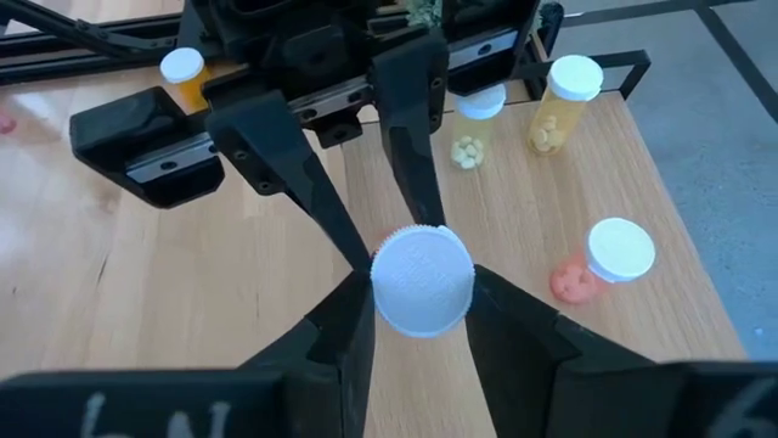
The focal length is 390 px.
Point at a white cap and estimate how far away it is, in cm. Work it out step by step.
Location: (422, 273)
Edge pixels: (423, 225), (423, 337)
Size in pixels = 337 - 225 = 112 px
Actual size: about 2.8 cm
Depth = focal length * actual size / size in pixels = 390 * 2.8 / 112 = 9.8 cm
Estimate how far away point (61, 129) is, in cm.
48.8
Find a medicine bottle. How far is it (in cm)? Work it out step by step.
Location: (479, 105)
Edge pixels: (454, 124), (494, 127)
Size in pixels = sqrt((494 - 454)^2 + (127 - 124)^2) = 40 px
Actual size: about 2.2 cm
Depth = focal length * actual size / size in pixels = 390 * 2.2 / 40 = 21.5 cm
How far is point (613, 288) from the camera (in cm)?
21.3
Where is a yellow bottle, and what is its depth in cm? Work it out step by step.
Location: (574, 86)
Edge pixels: (549, 154), (583, 56)
Size in pixels = sqrt((583 - 549)^2 + (154 - 56)^2) = 104 px
Actual size: about 6.0 cm
Depth = focal length * actual size / size in pixels = 390 * 6.0 / 104 = 22.5 cm
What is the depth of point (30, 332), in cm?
37.9
